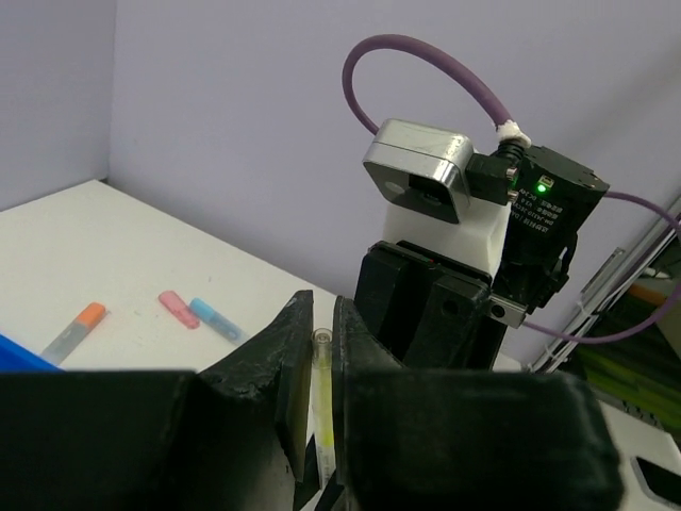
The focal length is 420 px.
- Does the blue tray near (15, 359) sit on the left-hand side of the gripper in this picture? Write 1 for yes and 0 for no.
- 1
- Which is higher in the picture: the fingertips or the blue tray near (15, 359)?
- the fingertips
